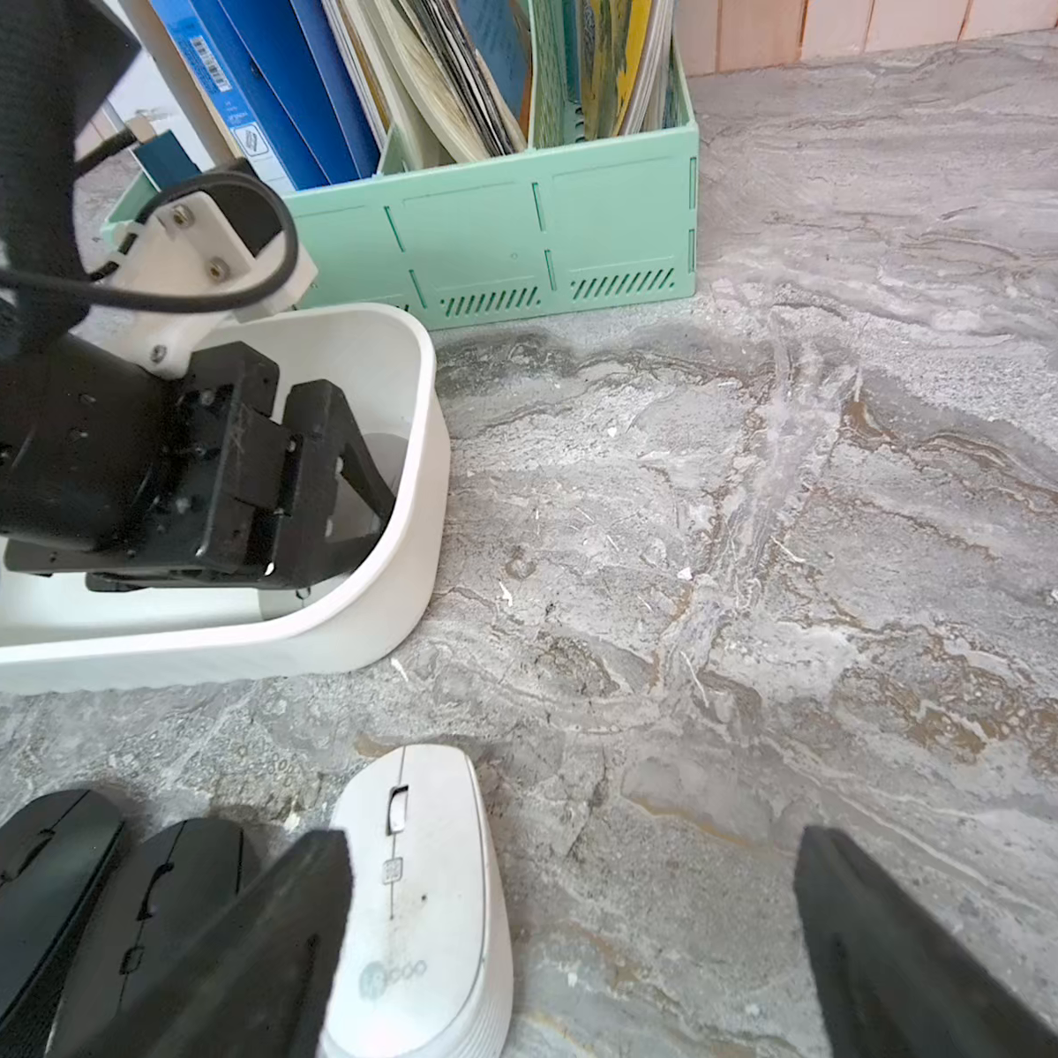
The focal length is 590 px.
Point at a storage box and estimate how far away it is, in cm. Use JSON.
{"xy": [550, 229], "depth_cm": 32.3}
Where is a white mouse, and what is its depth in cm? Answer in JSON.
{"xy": [420, 1001], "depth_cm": 16.9}
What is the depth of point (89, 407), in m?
0.158
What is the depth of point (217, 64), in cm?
28.3
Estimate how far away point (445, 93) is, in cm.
30.8
